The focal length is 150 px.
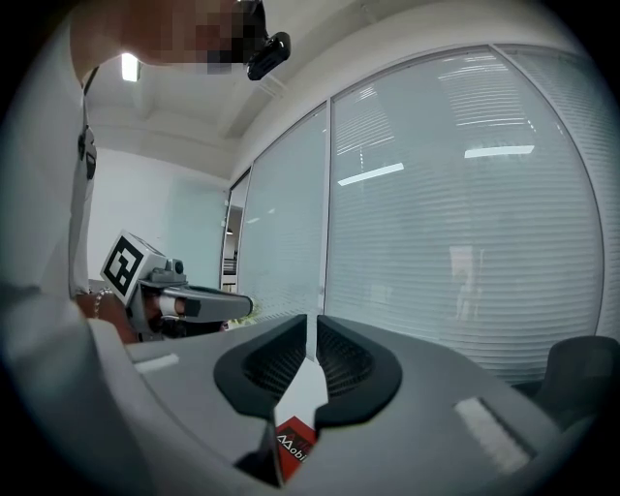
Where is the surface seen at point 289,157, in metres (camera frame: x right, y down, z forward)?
(-0.169, -0.665, 1.037)

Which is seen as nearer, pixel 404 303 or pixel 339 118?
pixel 404 303

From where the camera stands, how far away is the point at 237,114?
1.797 metres

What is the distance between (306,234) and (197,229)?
205.0 centimetres

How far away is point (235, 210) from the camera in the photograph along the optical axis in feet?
7.813

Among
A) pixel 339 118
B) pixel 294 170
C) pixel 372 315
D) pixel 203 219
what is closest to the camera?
pixel 372 315

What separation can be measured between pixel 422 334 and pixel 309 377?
0.480 metres

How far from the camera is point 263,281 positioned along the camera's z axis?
101.5 cm

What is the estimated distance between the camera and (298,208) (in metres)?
0.851

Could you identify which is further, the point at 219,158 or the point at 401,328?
the point at 219,158

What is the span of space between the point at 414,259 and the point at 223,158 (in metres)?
3.043

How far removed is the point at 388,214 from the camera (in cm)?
48.2

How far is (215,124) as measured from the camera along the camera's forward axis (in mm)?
2006

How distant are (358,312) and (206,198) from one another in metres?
2.570

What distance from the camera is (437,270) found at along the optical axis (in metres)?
0.348

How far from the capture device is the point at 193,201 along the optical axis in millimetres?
1847

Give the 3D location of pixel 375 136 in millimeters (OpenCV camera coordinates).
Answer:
(293, -486, 546)
